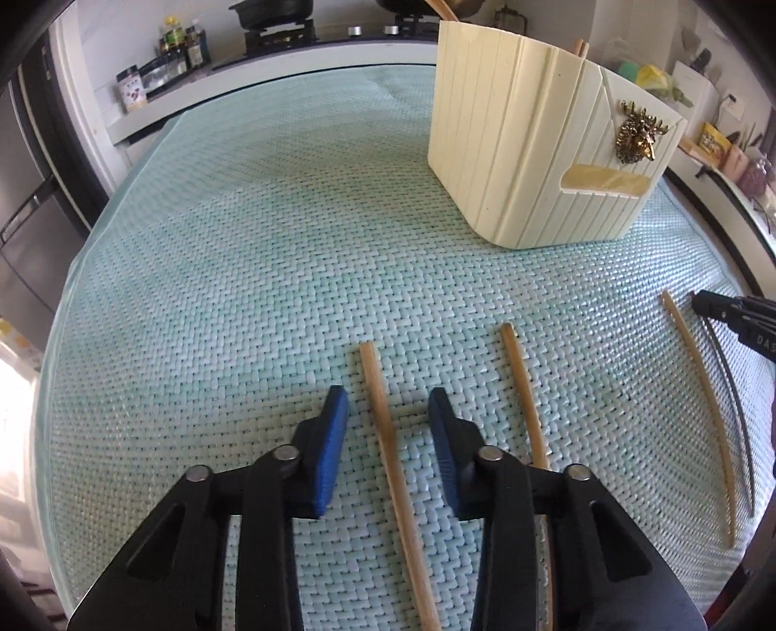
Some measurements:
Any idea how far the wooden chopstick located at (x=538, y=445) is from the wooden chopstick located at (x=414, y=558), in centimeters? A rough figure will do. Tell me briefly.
Roughly 7 cm.

